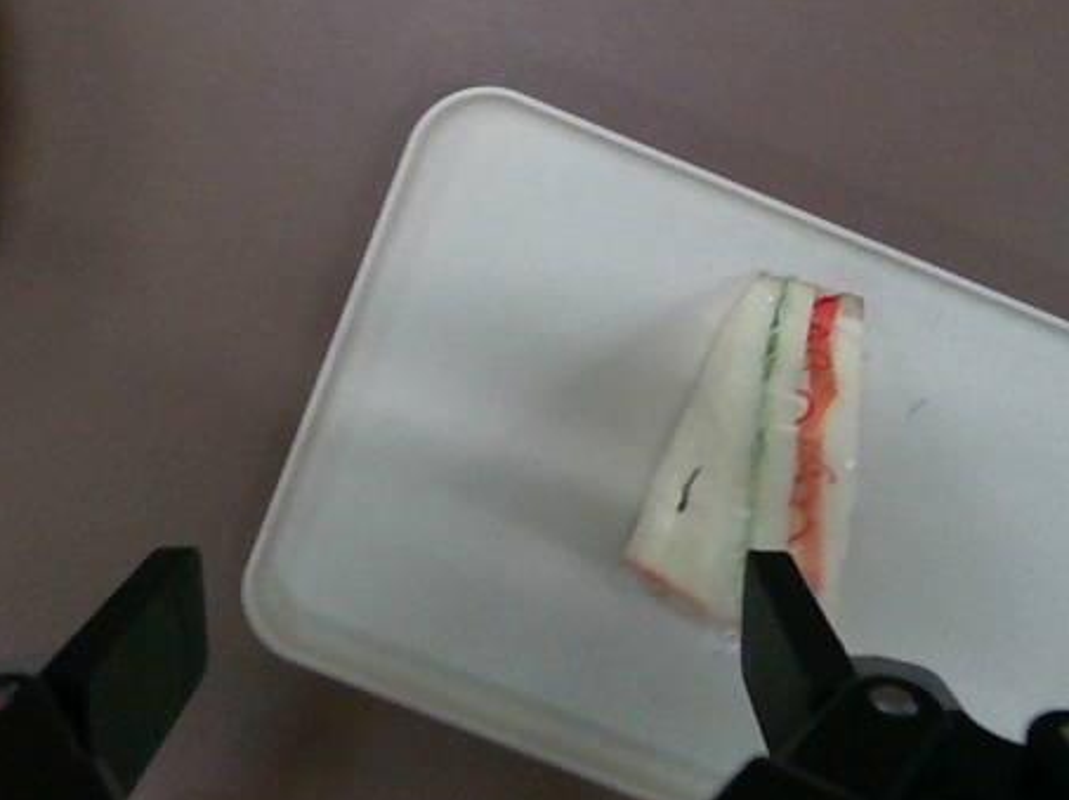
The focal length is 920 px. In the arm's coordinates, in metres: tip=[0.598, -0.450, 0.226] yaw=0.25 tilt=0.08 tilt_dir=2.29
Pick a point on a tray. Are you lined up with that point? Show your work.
Tray: pixel (499, 376)
Going straight down, the gripper lands at: (537, 346)
Offset right in the picture ≈ -0.016 m
Offset up in the picture ≈ -0.014 m
Picture right, in the arm's axes = (cos(yaw), sin(yaw)) = (cos(0.25), sin(0.25)) = (0.969, 0.247)
Picture up, in the arm's axes = (-sin(yaw), cos(yaw)) = (-0.247, 0.969)
Move = offset right × picture right + offset up × picture up = -0.016 × (0.969, 0.247) + (-0.014) × (-0.247, 0.969) = (-0.012, -0.018) m
Target = tip + move = (0.598, -0.450) + (-0.012, -0.018) = (0.586, -0.468) m
Distance to move = √((-0.012)² + (-0.018)²) = 0.022 m
Lined up (within 0.02 m)? 0.022 ≥ 0.02, so no
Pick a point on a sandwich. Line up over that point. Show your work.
Sandwich: pixel (768, 435)
Going straight down, the gripper lands at: (537, 346)
Offset right in the picture ≈ 0.098 m
Offset up in the picture ≈ -0.038 m
Picture right, in the arm's axes = (cos(yaw), sin(yaw)) = (cos(0.25), sin(0.25)) = (0.969, 0.247)
Picture up, in the arm's axes = (-sin(yaw), cos(yaw)) = (-0.247, 0.969)
Move = offset right × picture right + offset up × picture up = 0.098 × (0.969, 0.247) + (-0.038) × (-0.247, 0.969) = (0.104, -0.013) m
Target = tip + move = (0.598, -0.450) + (0.104, -0.013) = (0.702, -0.463) m
Distance to move = √(0.104² + (-0.013)²) = 0.105 m
Lined up before moving (within 0.02 m)? 0.105 ≥ 0.02, so no
